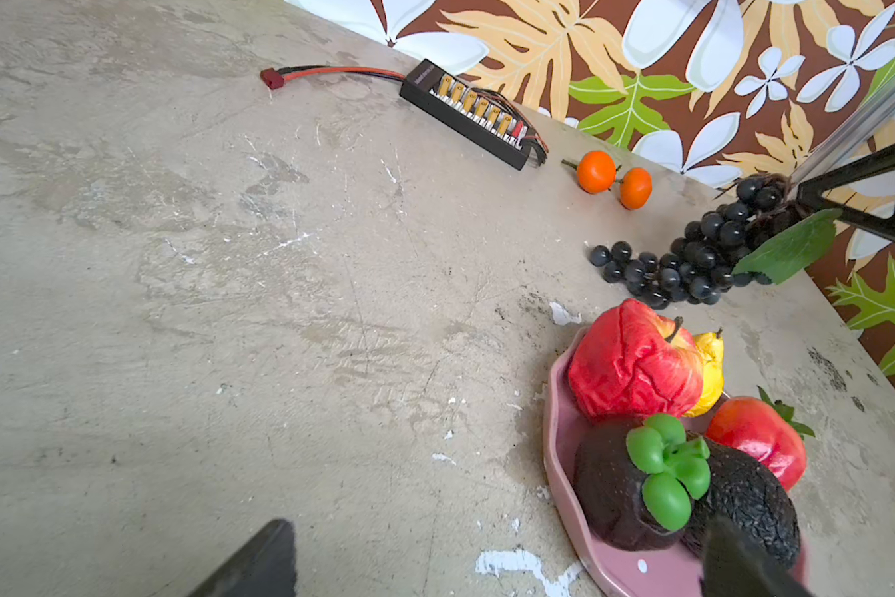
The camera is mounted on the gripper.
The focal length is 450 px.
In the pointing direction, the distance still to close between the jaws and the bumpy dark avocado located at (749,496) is 10.0 cm.
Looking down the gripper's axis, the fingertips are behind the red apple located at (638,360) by 14.1 cm.
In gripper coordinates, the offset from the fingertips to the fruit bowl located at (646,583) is 7.7 cm to the right, 14.4 cm down and 8.3 cm forward.
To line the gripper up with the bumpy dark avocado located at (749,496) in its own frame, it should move 12.9 cm to the right and 10.4 cm down.
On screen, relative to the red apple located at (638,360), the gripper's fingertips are lower.
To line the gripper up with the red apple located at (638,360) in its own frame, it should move 7.6 cm to the right and 5.3 cm down.
